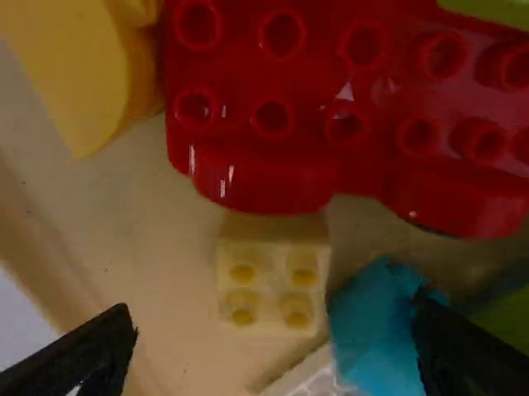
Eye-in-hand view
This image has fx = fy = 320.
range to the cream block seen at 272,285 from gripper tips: 1.0 cm
